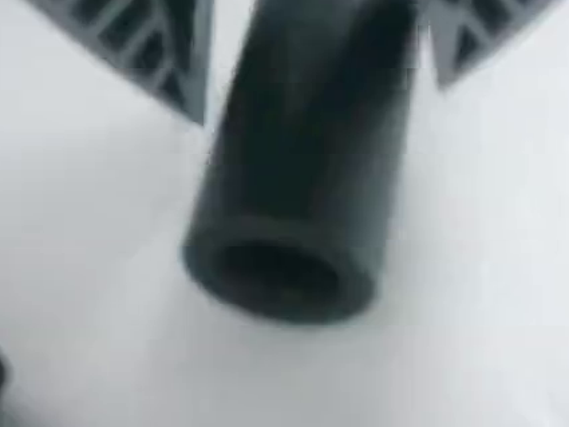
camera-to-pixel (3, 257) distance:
15.6 cm.
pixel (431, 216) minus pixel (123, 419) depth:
-4.7 cm.
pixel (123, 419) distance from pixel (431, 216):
11.2 cm.
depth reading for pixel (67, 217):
14.7 cm.
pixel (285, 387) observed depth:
17.2 cm.
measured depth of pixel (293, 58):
9.2 cm.
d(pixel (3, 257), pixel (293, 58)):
10.2 cm.
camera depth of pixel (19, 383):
18.1 cm.
